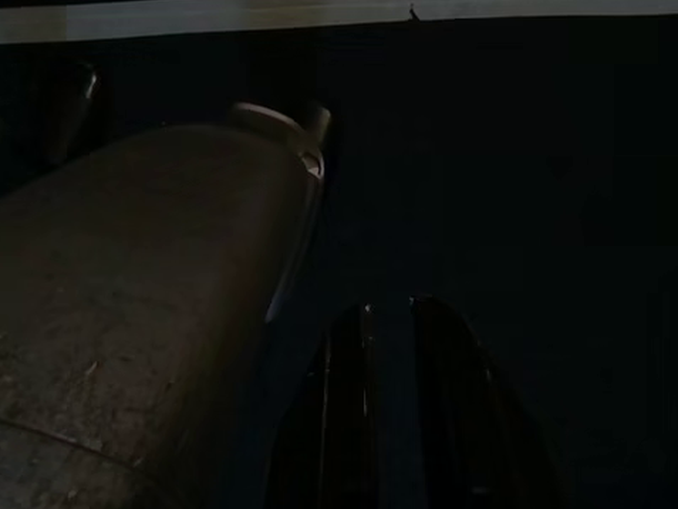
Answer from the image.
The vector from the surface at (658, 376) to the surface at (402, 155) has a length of 40 cm.
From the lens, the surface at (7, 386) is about 7 cm away.
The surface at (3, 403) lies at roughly 7 cm from the camera.
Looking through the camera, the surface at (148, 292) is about 9 cm away.
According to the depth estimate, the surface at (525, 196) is 63 cm from the camera.
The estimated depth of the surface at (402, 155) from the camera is 60 cm.
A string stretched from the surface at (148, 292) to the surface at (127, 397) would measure 2 cm.
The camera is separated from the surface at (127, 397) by 7 cm.
